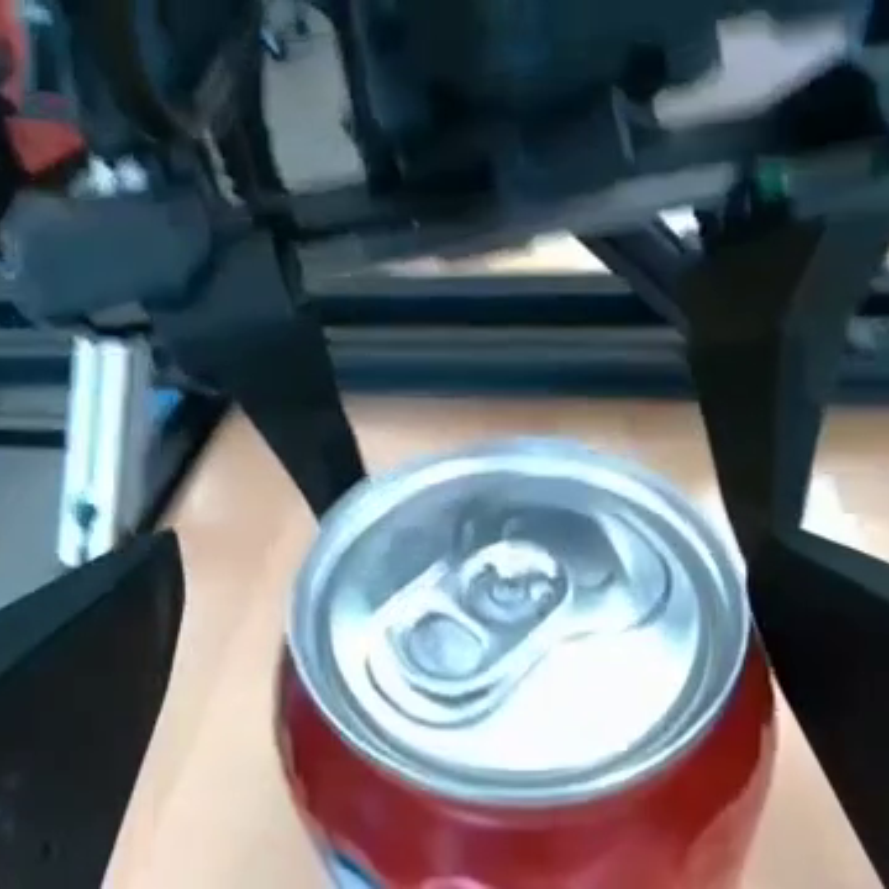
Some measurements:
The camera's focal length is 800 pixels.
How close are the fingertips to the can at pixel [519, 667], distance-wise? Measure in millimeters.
15mm.

